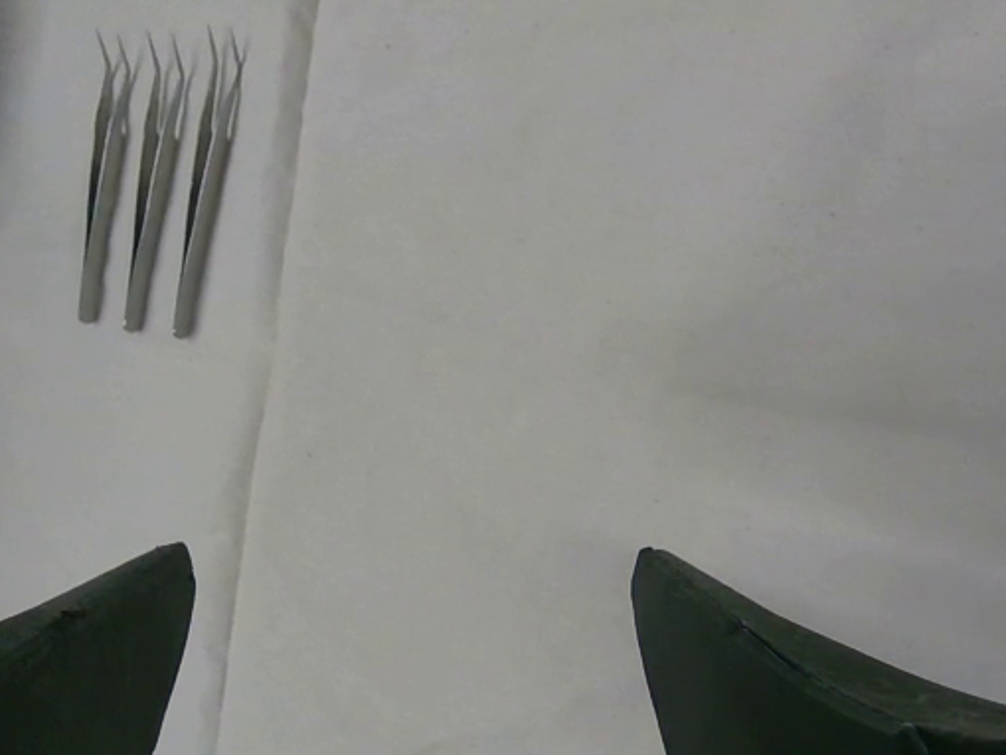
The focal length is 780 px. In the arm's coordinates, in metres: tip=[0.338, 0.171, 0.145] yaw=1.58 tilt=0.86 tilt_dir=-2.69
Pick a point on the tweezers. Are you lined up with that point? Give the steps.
Tweezers: at (111, 137)
Going straight down, the gripper lands at: (592, 483)
Gap right in the image ~ -0.211 m
Gap up in the image ~ 0.138 m
Image right, in the arm's axes = (cos(yaw), sin(yaw)) = (cos(1.58), sin(1.58)) = (-0.009, 1.000)
Image up, in the arm's axes = (-sin(yaw), cos(yaw)) = (-1.000, -0.009)
Move = gap right * image right + gap up * image up = -0.211 * (-0.009, 1.000) + 0.138 * (-1.000, -0.009) = (-0.136, -0.212) m
Target = tip + move = (0.338, 0.171) + (-0.136, -0.212) = (0.202, -0.041) m
Distance to move = sqrt((-0.136)**2 + (-0.212)**2) = 0.252 m
Lined up (within 0.02 m)? 0.252 >= 0.02, so no
